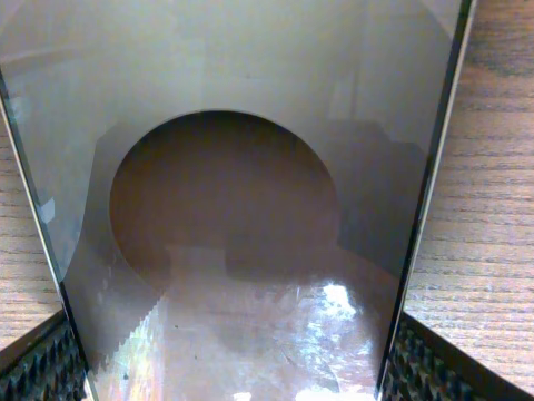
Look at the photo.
Depth aside, aligning with the phone near (228,124) needs a move of 1 millimetre left and 56 millimetres up.
